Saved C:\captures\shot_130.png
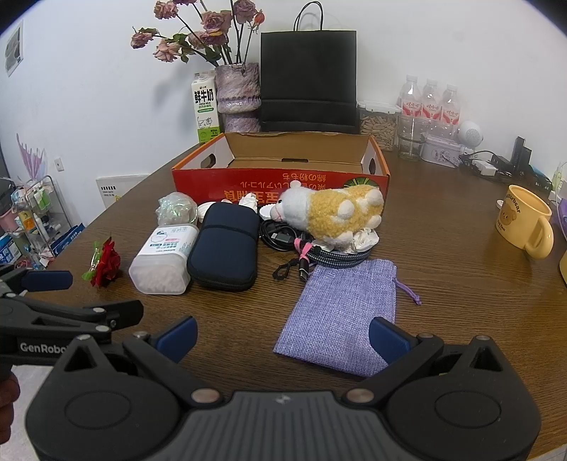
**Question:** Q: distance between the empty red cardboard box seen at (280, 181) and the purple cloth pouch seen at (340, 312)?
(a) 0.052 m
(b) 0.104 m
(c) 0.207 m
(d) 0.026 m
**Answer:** (c)

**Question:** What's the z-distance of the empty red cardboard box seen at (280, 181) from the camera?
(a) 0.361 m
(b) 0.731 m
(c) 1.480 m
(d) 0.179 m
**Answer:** (a)

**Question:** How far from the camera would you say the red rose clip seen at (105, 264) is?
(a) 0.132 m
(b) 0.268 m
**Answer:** (b)

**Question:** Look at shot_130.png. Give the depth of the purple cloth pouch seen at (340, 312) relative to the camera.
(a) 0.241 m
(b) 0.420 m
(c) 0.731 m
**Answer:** (a)

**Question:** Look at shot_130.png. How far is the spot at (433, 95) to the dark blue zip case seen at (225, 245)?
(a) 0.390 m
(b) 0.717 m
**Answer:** (b)

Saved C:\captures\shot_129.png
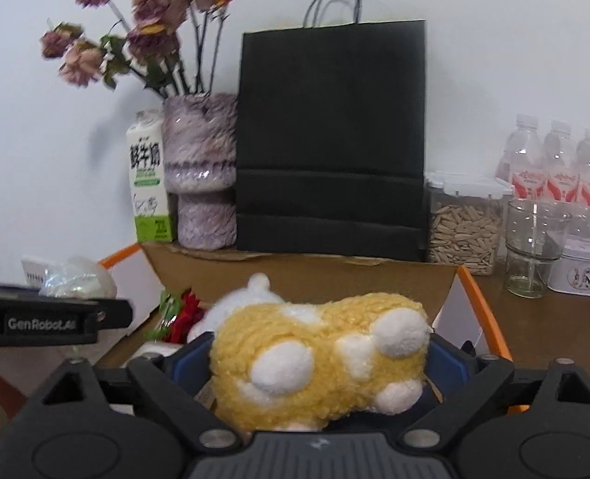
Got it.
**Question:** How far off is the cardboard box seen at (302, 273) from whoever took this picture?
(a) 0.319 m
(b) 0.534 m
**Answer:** (a)

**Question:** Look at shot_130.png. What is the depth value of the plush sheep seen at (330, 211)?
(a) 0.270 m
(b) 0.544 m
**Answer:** (a)

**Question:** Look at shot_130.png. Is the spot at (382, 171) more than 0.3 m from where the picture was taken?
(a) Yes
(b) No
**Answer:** (a)

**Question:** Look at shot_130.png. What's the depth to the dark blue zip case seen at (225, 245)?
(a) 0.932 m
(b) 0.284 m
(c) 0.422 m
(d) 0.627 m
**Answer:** (b)

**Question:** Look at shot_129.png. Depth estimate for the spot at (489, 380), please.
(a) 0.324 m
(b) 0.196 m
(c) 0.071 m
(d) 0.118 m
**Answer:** (c)

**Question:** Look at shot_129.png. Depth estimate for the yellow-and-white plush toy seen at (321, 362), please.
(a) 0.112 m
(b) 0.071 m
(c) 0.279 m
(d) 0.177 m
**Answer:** (a)

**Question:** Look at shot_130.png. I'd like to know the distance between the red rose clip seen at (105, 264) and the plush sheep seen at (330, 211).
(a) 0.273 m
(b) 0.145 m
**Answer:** (a)

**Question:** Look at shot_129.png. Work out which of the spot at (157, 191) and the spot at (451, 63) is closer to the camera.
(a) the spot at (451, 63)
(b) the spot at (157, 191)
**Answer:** (a)

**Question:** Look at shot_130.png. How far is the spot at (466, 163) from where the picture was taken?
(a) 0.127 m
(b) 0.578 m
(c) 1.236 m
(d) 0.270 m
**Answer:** (b)

